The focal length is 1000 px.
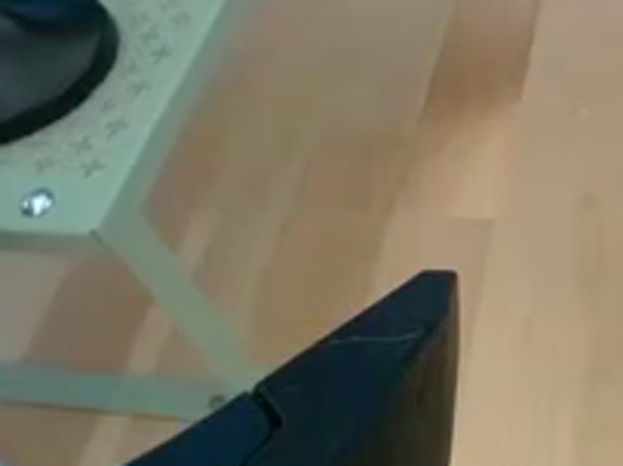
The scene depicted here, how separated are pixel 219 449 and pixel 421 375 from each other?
0.02 meters

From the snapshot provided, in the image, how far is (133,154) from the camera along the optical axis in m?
0.30

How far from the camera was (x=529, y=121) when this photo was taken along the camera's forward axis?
17.95 inches

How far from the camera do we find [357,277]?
430 millimetres

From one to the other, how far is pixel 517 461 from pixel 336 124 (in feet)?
0.66

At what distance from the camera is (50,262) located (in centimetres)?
48.5

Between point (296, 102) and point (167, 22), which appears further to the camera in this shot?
point (296, 102)

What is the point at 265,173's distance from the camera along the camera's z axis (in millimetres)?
484

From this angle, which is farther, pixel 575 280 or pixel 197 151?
pixel 197 151

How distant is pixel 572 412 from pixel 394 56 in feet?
0.73

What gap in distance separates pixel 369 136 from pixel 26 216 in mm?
211

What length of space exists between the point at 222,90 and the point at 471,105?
0.13m

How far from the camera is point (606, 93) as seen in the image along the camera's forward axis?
1.487 ft

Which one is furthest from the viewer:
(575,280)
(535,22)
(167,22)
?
(535,22)

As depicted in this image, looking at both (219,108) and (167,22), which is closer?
(167,22)

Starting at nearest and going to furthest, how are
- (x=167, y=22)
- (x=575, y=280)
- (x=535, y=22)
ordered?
(x=167, y=22)
(x=575, y=280)
(x=535, y=22)

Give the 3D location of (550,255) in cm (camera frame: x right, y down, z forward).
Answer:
(10.0, 1.0, 40.8)

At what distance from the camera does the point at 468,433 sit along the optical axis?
371 millimetres

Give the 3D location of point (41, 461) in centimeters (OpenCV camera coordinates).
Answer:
(-9.9, 8.6, 41.8)

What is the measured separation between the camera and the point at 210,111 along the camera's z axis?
521mm

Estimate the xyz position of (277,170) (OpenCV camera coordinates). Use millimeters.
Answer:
(-14, -30, 483)

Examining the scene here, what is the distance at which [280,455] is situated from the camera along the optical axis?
0.224 feet

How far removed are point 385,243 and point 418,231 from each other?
0.01m
